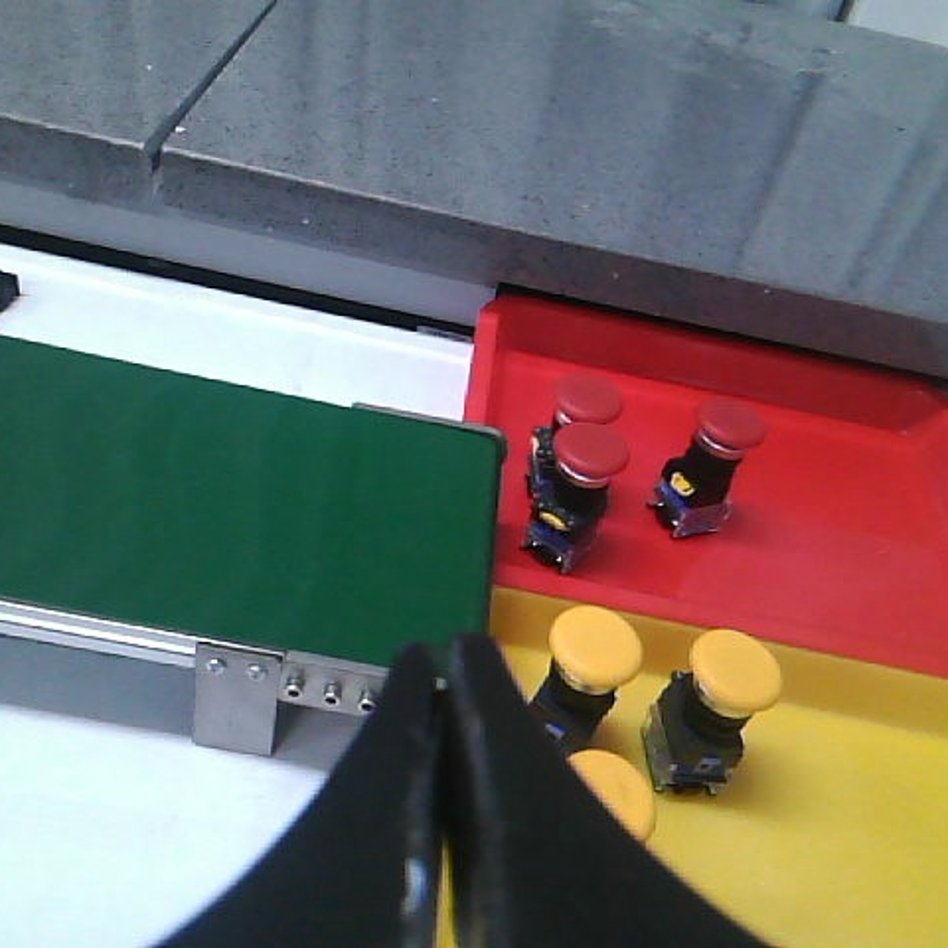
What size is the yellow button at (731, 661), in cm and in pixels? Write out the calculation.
Physical span ≈ 3.6 cm
Edges: (716, 630), (756, 711)
Span in the image = sqrt((756 - 716)^2 + (711 - 630)^2) = 90 px
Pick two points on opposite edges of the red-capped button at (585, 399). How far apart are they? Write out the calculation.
Physical span ≈ 3.5 cm
Edges: (555, 399), (621, 399)
Span in the image = 621 - 555 = 66 px
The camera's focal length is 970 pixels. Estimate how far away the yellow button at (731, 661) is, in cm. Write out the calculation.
Distance = focal length * physical span / span in the image = 970 * 3.6 / 90 = 38.8 cm
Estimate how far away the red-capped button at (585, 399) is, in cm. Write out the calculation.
Distance = focal length * physical span / span in the image = 970 * 3.5 / 66 = 51.4 cm
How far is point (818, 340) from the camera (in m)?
0.62
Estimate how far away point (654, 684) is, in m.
0.48
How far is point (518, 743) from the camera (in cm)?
8.8
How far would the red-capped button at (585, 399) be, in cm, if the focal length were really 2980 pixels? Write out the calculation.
Distance = focal length * physical span / span in the image = 2980 * 3.5 / 66 = 158.0 cm
